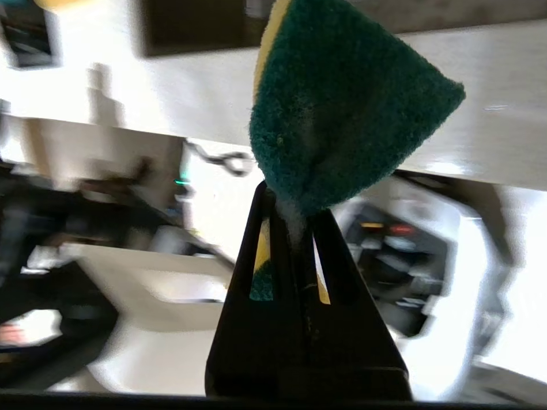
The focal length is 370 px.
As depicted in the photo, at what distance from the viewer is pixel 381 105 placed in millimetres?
97

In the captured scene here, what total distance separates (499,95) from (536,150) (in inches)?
1.65

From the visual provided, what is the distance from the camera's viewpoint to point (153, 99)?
52.2 cm

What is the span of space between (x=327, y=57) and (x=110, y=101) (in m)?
0.60

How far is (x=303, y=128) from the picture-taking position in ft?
0.32

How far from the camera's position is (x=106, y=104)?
2.038ft

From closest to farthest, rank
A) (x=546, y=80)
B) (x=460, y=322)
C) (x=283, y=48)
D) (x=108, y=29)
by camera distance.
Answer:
(x=283, y=48)
(x=546, y=80)
(x=108, y=29)
(x=460, y=322)

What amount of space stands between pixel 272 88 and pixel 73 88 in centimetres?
73.3

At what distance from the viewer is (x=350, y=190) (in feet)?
0.34

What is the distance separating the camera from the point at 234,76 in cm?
40.6

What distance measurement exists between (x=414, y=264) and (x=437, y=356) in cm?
24.3

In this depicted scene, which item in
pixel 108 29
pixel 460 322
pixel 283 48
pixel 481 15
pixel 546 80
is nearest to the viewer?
pixel 283 48

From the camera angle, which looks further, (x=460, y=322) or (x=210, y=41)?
(x=460, y=322)

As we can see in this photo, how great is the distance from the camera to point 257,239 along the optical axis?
100 millimetres

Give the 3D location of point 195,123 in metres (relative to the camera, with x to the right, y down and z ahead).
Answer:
(-0.100, -0.104, 0.474)

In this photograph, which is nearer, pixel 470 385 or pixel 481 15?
pixel 481 15

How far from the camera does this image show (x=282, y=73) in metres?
0.09

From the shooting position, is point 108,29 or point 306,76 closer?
point 306,76

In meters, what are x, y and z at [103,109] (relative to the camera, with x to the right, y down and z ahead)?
(-0.296, -0.166, 0.633)

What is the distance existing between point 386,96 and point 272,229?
45mm

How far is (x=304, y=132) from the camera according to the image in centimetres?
9.6

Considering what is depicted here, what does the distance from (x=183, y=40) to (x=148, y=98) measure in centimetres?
10.4

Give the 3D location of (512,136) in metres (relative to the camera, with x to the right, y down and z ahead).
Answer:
(0.153, -0.044, 0.249)
